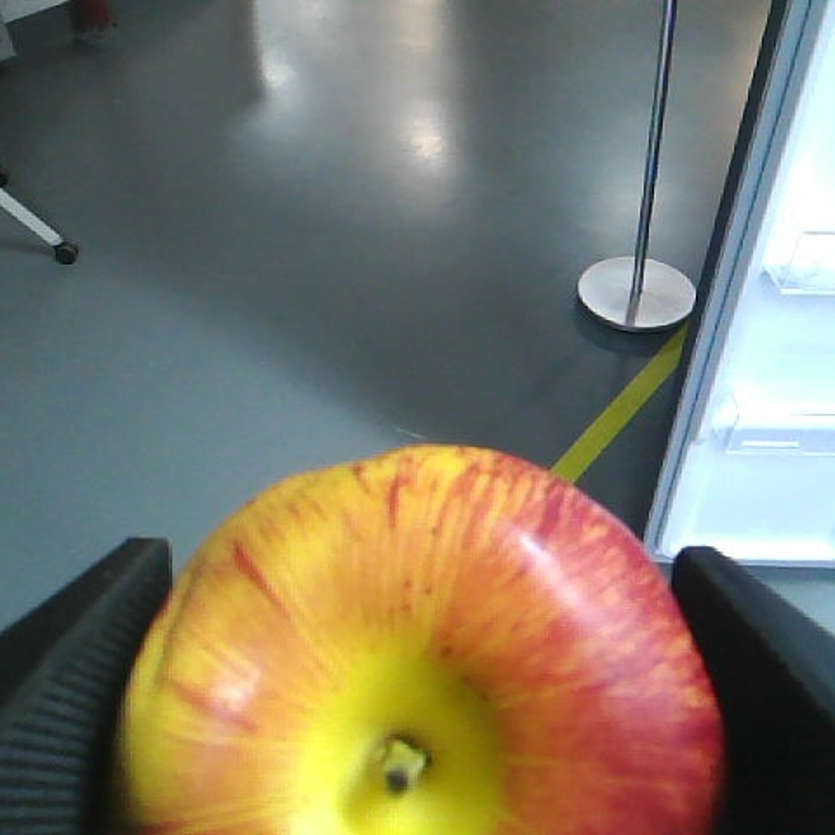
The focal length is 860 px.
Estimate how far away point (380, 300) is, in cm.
209.5
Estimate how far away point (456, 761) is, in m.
0.091
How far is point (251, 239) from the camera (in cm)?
230.2
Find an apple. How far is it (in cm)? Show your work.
Position in the image: (421, 642)
Edge pixels: (146, 640), (691, 640)
Size in the image = 691 - 146 = 545 px
Real size ~ 6.0 cm
Distance = focal length * real size / size in the image = 860 * 6.0 / 545 = 9.5 cm
